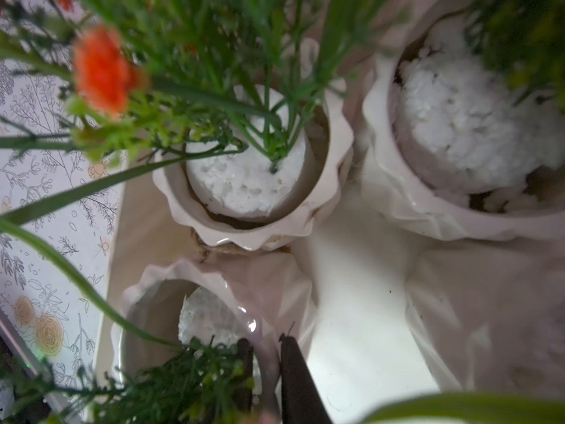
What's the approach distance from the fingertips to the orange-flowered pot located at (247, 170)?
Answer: 4.2 cm
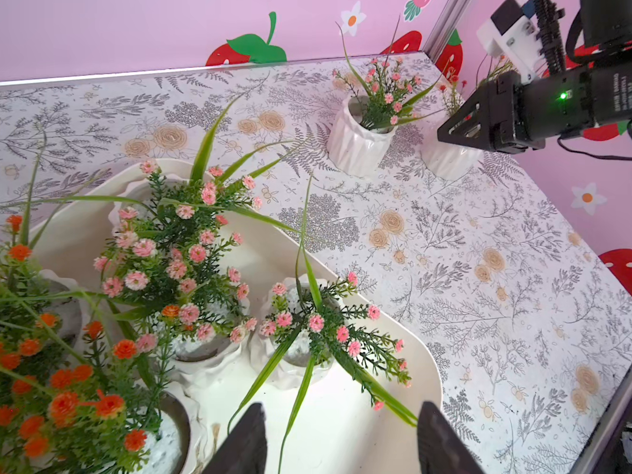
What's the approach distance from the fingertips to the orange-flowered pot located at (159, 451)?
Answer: 7.0 cm
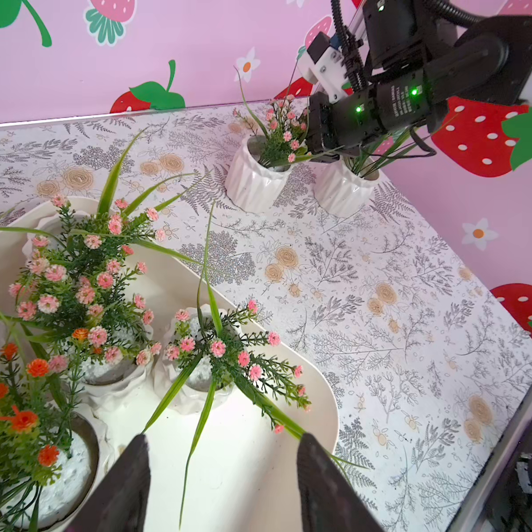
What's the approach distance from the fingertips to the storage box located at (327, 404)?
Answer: 14.7 cm
